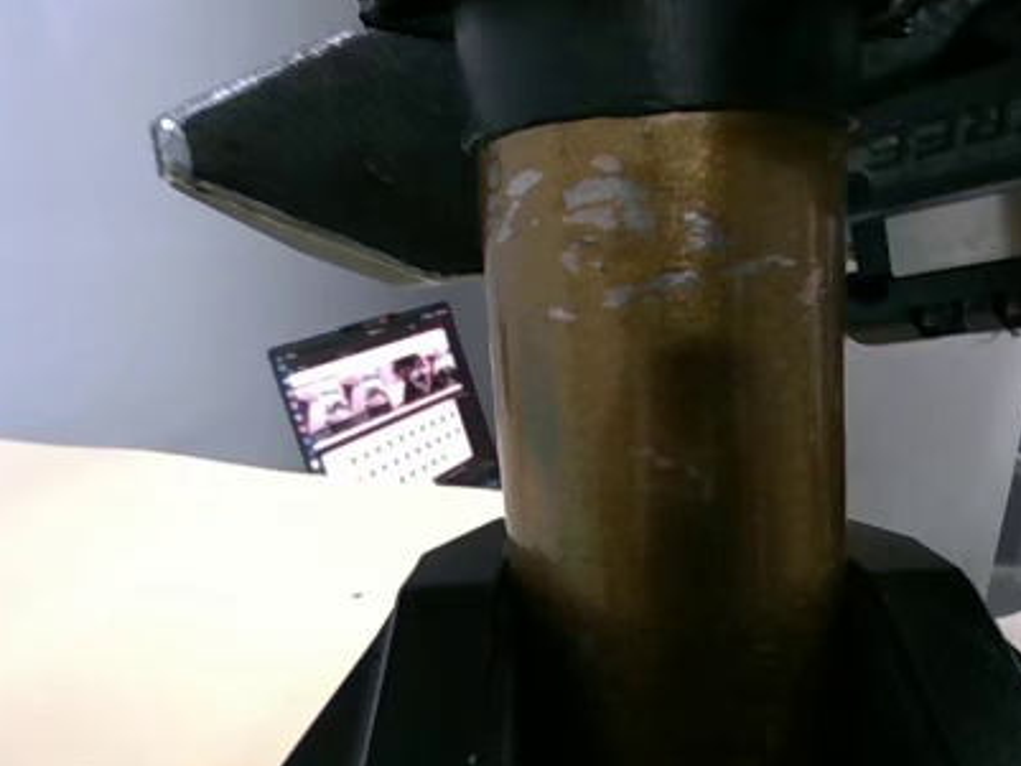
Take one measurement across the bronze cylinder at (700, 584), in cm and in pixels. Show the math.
Actual size ~ 2.4 cm
Edges: (515, 584), (836, 584)
Size in pixels = 836 - 515 = 321 px
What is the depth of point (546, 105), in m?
0.066
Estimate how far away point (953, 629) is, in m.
0.069
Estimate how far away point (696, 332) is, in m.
0.067
